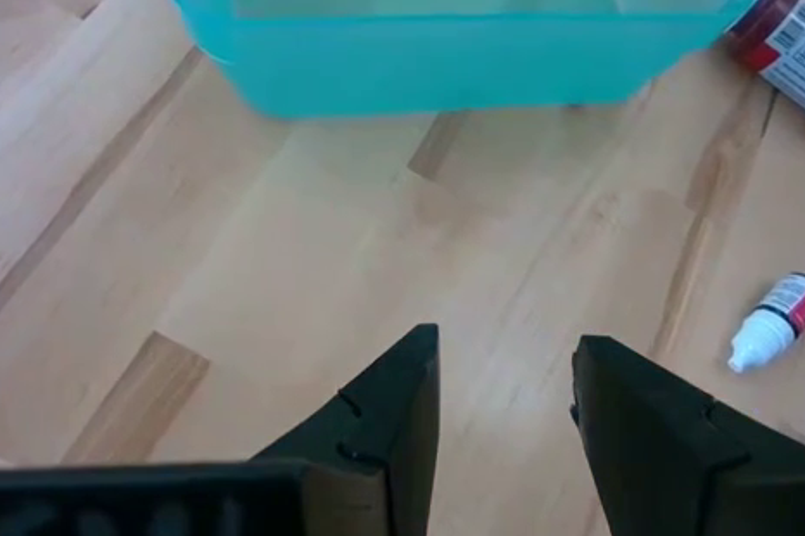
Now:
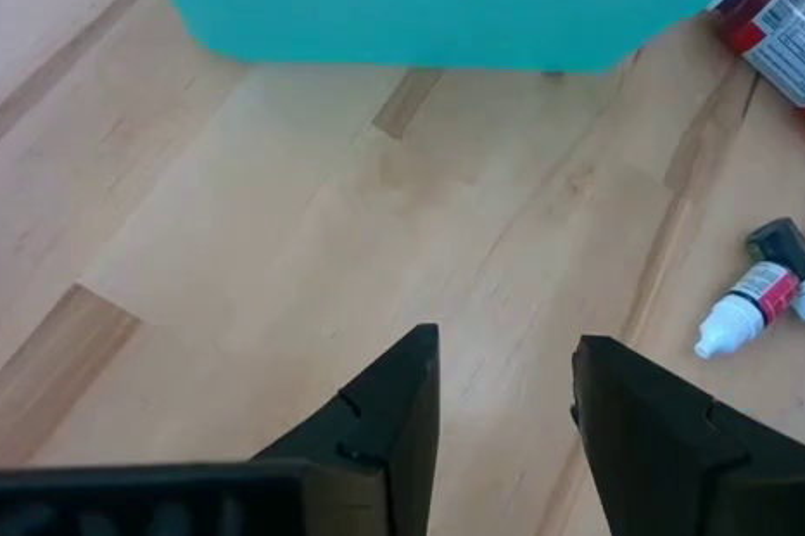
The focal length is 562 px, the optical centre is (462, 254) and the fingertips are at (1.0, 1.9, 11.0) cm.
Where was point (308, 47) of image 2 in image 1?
[346, 103]
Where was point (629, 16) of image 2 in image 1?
[642, 54]
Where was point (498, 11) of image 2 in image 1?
[517, 59]
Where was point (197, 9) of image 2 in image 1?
[249, 80]
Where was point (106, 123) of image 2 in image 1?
[173, 184]
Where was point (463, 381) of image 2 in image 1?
[505, 404]
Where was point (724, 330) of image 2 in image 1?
[754, 344]
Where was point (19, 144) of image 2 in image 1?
[100, 209]
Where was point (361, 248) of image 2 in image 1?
[403, 283]
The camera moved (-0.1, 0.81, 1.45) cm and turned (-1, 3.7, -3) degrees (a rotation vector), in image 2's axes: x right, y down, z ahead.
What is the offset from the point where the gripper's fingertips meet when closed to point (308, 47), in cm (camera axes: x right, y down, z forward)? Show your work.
In image 1: (346, 103)
Lens distortion: small
Without the rotation = (346, 103) rotated by (1, -3.7, 3) degrees = (315, 83)
Shift in y = 83 - 47 = 36 px
Pixels from centre = 83 - 254 = -171 px
Depth = (focal length × move down - pixels from centre × move ahead) / shift = (562 × 0.81 - (-171) × 1.45) / 36 = (455.22 - (-247.95)) / 36 = 703.17 / 36 = 19.5 cm
Right of the camera = (x - centre x) × depth / focal length = (308 - 462) × 19.5 / 562 = -5.3 cm
Down from the camera = (y - centre y) × depth / focal length = (47 - 254) × 19.5 / 562 = -7.2 cm
Offset = (right, down, depth) - fingertips = (-5.3, -7.2, 19.5) - (1.0, 1.9, 11.0) = (-6.3, -9.1, 8.5) cm
Would the fingertips close on that exact spot? no
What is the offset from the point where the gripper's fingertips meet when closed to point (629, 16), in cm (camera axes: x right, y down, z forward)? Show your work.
In image 1: (642, 54)
Lens distortion: small
Without the rotation = (642, 54) rotated by (1, -3.7, 3) degrees = (614, 55)
Shift in y = 55 - 16 = 39 px
Pixels from centre = 55 - 254 = -199 px
Depth = (focal length × move down - pixels from centre × move ahead) / shift = (562 × 0.81 - (-199) × 1.45) / 39 = (455.22 - (-288.55)) / 39 = 743.77 / 39 = 19.1 cm
Right of the camera = (x - centre x) × depth / focal length = (629 - 462) × 19.1 / 562 = 5.7 cm
Down from the camera = (y - centre y) × depth / focal length = (16 - 254) × 19.1 / 562 = -8.1 cm
Offset = (right, down, depth) - fingertips = (5.7, -8.1, 19.1) - (1.0, 1.9, 11.0) = (4.7, -10.0, 8.1) cm
Would the fingertips close on that exact spot? no
